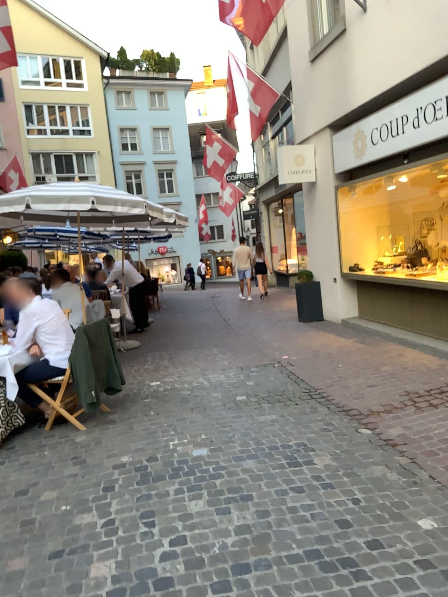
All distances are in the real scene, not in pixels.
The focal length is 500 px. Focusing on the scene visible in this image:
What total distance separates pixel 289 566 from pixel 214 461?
116 cm

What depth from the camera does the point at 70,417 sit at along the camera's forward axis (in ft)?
13.5

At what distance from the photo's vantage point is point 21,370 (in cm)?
420

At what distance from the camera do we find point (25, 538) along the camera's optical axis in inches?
103

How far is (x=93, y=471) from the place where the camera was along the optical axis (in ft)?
11.0

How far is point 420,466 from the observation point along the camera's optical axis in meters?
3.17

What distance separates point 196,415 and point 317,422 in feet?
3.40

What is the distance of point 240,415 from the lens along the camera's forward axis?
13.9ft

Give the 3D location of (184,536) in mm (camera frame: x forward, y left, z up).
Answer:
(2498, 193, -1225)

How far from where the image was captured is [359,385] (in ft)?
15.7

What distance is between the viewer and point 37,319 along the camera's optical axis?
432 centimetres

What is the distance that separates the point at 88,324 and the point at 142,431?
1.06 meters

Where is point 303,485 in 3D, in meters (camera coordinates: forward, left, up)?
(2.95, -0.48, -1.14)

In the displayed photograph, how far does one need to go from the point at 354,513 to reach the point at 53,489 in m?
1.85

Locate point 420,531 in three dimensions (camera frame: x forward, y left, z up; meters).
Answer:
(2.44, -0.97, -1.18)

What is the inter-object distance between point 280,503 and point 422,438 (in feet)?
4.48

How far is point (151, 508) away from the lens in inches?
110
